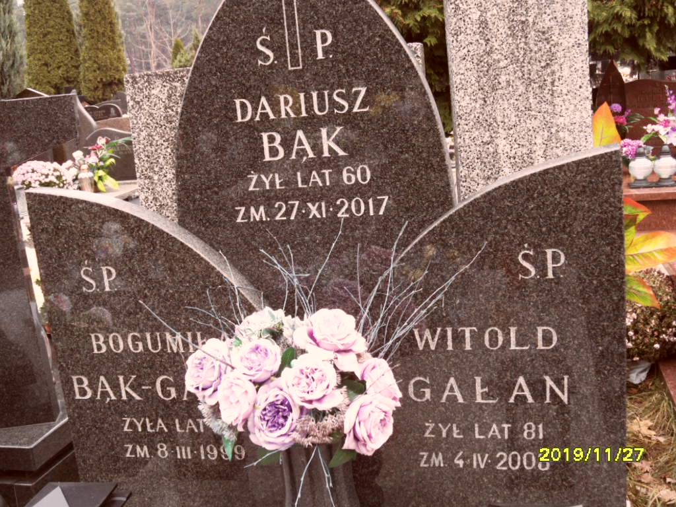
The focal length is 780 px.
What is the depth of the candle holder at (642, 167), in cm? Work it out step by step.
Endpoints: (640, 147), (640, 187)
True span ≈ 24.6 cm
Span in pixels = 187 − 147 = 40 px
Depth = focal length × true span / span in pixels = 780 × 24.6 / 40 = 479.7 cm
